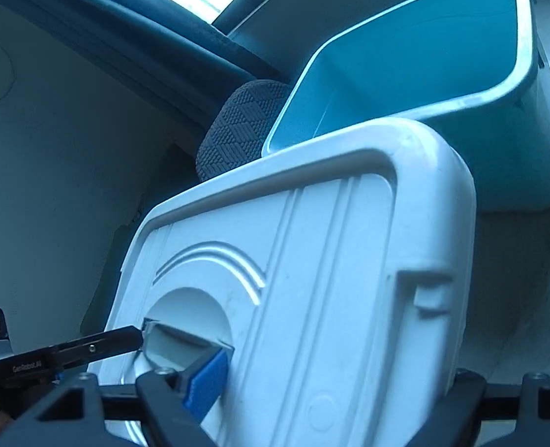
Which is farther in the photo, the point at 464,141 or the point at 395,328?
the point at 464,141

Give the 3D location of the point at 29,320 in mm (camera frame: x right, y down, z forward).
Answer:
(-1067, 372, 1275)

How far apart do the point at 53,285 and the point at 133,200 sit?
504mm

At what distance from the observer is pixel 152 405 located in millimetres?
72

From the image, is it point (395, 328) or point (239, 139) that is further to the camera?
point (239, 139)

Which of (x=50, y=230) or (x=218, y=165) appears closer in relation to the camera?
(x=218, y=165)

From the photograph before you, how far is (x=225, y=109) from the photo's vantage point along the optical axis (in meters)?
0.96

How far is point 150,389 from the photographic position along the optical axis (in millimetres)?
79

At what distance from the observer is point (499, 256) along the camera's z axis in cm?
29.1

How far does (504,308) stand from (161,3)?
3.686ft

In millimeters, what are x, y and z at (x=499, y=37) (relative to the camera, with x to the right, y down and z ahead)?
(229, -208, 301)

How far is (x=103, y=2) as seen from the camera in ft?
2.77

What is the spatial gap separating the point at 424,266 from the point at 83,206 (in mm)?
1550

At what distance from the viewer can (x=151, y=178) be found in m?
1.50

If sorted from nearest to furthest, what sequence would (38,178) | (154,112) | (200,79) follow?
1. (200,79)
2. (38,178)
3. (154,112)

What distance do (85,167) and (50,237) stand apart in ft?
1.05

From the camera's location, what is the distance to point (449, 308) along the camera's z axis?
78 millimetres

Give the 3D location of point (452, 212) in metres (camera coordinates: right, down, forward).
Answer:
(0.044, -0.003, 0.085)

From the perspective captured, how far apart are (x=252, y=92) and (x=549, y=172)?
2.820ft

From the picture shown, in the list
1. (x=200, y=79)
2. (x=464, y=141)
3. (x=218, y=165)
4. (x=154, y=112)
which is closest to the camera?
(x=464, y=141)

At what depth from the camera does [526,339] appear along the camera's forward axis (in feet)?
0.76

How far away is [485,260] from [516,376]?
117 mm

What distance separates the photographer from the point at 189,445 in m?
0.06
